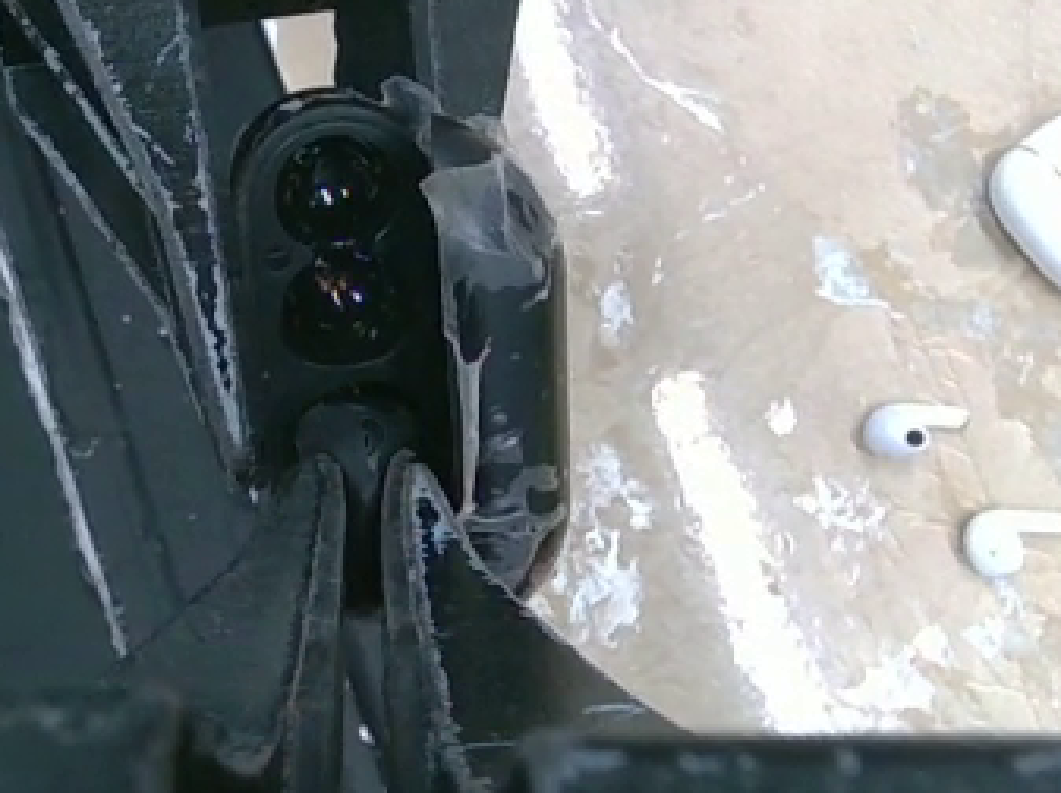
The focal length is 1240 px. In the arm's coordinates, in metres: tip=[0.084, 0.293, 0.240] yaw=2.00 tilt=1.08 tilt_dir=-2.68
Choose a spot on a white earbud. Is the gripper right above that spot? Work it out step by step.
White earbud: at (993, 539)
Going straight down, the gripper lands at: (366, 485)
Error right in the picture ≈ 0.163 m
Error up in the picture ≈ 0.001 m
Picture right, in the arm's axes = (cos(yaw), sin(yaw)) = (cos(2.00), sin(2.00)) = (-0.416, 0.909)
Picture up, in the arm's axes = (-sin(yaw), cos(yaw)) = (-0.909, -0.416)
Move = error right × picture right + error up × picture up = 0.163 × (-0.416, 0.909) + 0.001 × (-0.909, -0.416) = (-0.069, 0.148) m
Goal = tip + move = (0.084, 0.293) + (-0.069, 0.148) = (0.015, 0.441) m
Distance to move = √((-0.069)² + 0.148²) = 0.163 m
Lined up (within 0.02 m)? 0.163 ≥ 0.02, so no
